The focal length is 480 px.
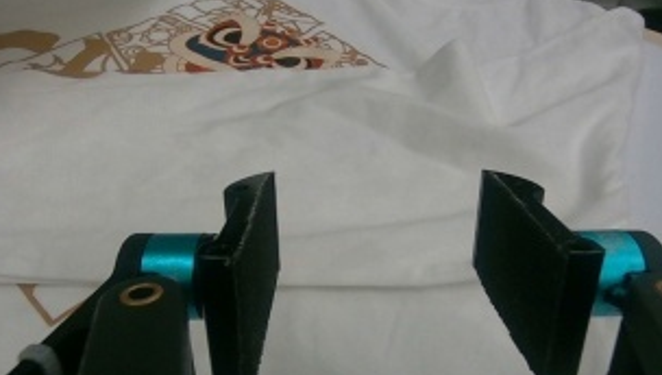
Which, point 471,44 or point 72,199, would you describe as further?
point 471,44

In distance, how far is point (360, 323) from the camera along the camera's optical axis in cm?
16.5

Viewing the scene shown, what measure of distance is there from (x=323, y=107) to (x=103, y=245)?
4.88 inches

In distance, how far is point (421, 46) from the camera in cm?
31.1

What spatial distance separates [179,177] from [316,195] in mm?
62

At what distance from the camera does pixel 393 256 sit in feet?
0.610

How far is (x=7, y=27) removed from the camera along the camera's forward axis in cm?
29.8

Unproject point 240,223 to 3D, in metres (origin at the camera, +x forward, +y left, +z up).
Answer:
(0.087, 0.017, -0.007)

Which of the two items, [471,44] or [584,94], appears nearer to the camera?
[584,94]

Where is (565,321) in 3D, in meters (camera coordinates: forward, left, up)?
(0.077, -0.039, -0.022)

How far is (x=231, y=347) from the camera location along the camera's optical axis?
79 millimetres

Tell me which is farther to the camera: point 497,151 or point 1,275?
point 497,151

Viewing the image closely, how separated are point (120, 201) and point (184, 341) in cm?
15.6

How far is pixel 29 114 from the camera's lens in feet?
0.778

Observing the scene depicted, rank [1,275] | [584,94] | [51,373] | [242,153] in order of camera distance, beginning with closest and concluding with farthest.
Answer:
[51,373] < [1,275] < [242,153] < [584,94]

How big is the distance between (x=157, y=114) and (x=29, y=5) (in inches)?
6.38

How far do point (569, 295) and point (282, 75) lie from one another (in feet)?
0.746

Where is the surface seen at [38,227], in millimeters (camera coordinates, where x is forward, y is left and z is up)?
(186, 116, -16)

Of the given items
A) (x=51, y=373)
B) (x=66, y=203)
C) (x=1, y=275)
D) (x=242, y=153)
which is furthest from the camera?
(x=242, y=153)

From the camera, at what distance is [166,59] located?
0.930 ft

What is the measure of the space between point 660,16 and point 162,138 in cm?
107.7

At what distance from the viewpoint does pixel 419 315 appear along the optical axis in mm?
169

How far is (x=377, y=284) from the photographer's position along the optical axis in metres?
0.177
